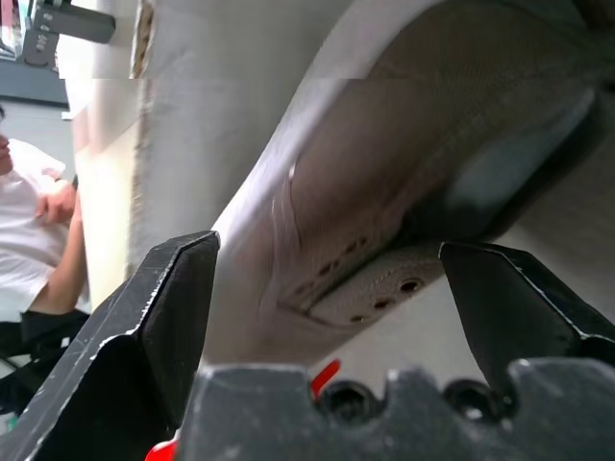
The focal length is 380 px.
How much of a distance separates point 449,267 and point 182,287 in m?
0.063

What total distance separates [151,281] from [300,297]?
0.059 m

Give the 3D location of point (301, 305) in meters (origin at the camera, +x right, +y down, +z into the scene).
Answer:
(0.000, 0.024, 0.122)

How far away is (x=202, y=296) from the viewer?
3.38 inches

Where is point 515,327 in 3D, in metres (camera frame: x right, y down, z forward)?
(0.041, 0.019, 0.073)

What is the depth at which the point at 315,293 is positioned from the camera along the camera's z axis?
0.119m

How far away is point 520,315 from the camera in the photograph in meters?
0.072

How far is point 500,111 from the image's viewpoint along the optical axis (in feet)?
0.269

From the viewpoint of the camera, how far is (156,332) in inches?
2.40

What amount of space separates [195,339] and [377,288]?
0.059 m

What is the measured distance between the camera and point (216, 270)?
0.104 metres

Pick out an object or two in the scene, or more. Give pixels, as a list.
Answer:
- white shirt (34,221)

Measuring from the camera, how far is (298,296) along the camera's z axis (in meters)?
0.119

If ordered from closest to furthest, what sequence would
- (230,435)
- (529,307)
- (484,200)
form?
(230,435), (529,307), (484,200)

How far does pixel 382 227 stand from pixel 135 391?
7.0cm

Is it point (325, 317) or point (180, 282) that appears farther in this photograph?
point (325, 317)

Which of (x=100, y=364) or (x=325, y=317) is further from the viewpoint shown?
(x=325, y=317)

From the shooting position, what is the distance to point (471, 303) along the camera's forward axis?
0.089 metres
